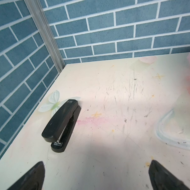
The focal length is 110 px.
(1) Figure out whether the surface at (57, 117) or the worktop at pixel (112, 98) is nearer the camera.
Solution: The surface at (57, 117)
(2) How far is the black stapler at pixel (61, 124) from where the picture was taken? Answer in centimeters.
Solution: ~19.2 cm
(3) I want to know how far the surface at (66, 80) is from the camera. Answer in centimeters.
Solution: ~38.1 cm
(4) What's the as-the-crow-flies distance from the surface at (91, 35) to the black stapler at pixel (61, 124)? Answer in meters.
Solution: ~0.343 m
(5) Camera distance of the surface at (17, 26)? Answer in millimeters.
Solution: ~332 mm
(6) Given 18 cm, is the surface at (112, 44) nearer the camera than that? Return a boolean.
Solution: False
